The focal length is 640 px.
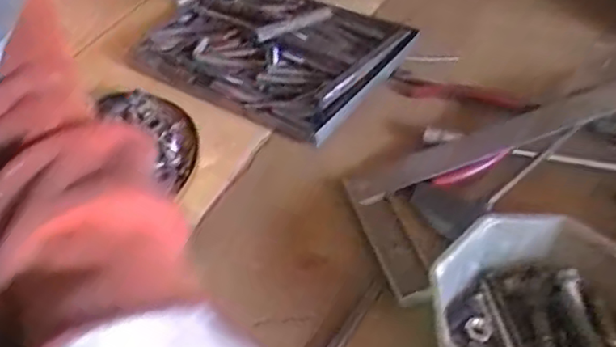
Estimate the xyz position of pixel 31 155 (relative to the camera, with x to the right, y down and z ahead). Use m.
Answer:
(-0.109, -0.007, 0.249)

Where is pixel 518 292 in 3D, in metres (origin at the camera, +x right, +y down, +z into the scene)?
(0.132, 0.075, 0.411)

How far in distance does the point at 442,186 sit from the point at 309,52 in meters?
0.19

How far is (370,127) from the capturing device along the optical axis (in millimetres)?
539

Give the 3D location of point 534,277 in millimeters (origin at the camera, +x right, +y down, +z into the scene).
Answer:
(142, 65, 410)

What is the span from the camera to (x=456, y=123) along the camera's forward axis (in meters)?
0.52

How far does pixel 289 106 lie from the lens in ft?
1.80

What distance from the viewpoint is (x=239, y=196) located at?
1.682 feet

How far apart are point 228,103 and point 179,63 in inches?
3.04

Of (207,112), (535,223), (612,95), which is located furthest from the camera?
(207,112)

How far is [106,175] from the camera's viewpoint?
0.835 ft

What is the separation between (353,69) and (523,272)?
23.0cm

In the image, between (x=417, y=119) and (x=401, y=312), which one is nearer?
(x=401, y=312)

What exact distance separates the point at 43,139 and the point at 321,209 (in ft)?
0.87

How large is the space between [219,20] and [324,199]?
0.27 m

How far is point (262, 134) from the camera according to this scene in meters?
0.55

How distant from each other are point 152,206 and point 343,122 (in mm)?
303

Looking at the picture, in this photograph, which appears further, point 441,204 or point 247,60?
point 247,60

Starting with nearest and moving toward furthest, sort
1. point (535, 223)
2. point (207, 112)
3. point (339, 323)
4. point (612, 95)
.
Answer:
point (535, 223)
point (339, 323)
point (612, 95)
point (207, 112)

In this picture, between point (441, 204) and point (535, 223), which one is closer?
point (535, 223)

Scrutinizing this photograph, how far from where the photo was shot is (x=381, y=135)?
529mm

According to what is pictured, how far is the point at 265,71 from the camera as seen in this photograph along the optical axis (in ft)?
1.90

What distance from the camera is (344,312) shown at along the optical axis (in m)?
0.44
